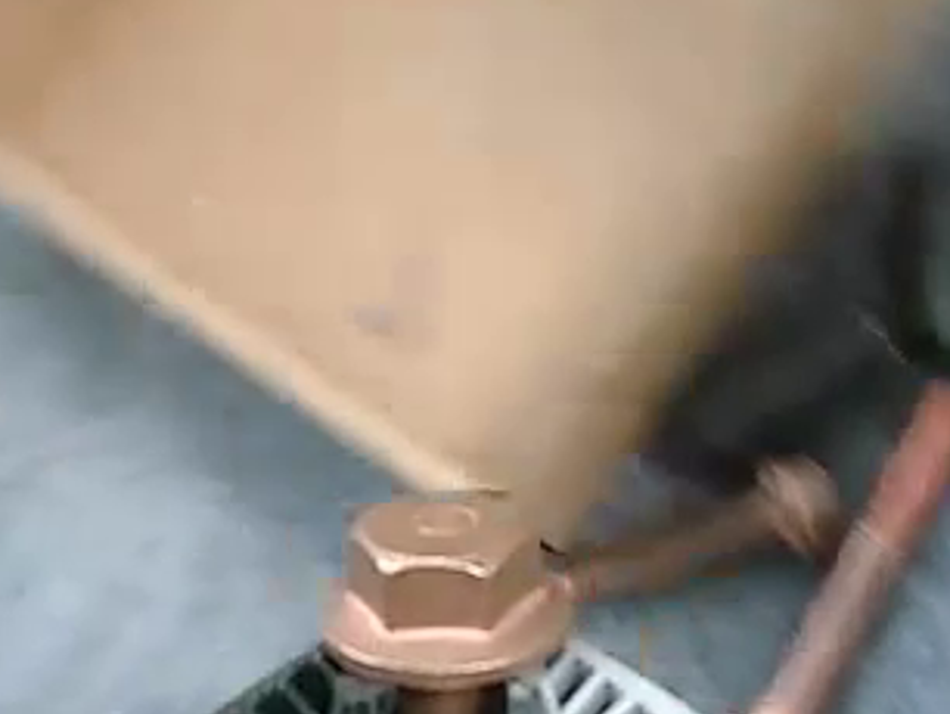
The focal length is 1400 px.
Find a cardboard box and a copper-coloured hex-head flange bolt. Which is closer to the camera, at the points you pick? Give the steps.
Cardboard box: at (439, 94), depth ≈ 27.4 cm
Copper-coloured hex-head flange bolt: at (790, 507), depth ≈ 23.0 cm
Depths: 23.0 < 27.4
Closer: copper-coloured hex-head flange bolt
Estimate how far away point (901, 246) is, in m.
0.234
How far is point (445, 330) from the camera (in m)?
0.264
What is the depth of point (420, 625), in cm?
11.6
